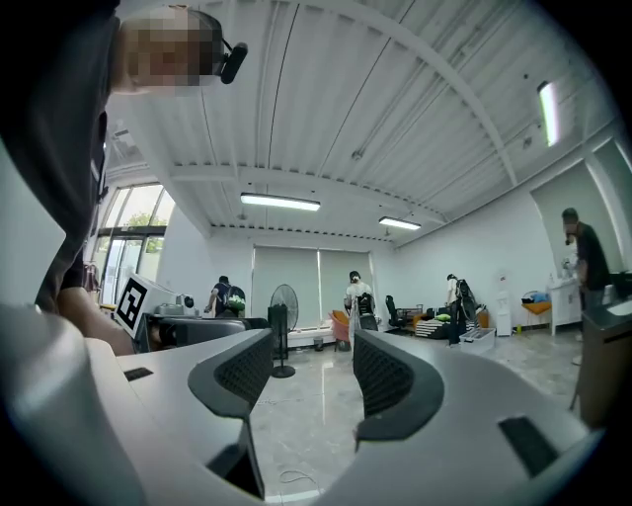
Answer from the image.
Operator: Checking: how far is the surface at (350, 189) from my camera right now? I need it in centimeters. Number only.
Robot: 217.8
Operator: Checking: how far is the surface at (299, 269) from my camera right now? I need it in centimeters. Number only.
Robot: 386.5
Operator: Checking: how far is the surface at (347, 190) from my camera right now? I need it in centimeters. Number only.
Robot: 215.9
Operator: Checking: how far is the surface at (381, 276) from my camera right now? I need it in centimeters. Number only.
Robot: 432.2
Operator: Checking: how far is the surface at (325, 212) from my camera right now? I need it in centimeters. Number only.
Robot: 302.3
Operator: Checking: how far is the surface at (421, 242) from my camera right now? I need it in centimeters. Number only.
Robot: 372.1
